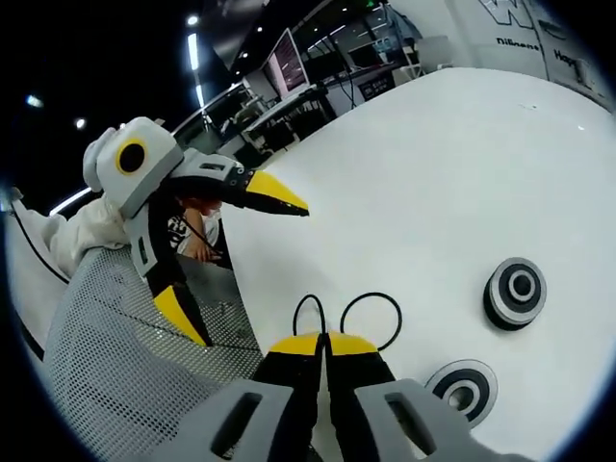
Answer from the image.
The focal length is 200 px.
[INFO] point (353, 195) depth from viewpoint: 23.0 cm
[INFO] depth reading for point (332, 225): 21.4 cm
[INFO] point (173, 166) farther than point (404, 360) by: 4.2 cm
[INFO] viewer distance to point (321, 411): 9.6 cm
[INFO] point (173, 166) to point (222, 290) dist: 15.0 cm
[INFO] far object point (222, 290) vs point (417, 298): Point (222, 290)
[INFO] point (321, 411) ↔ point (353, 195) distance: 21.3 cm
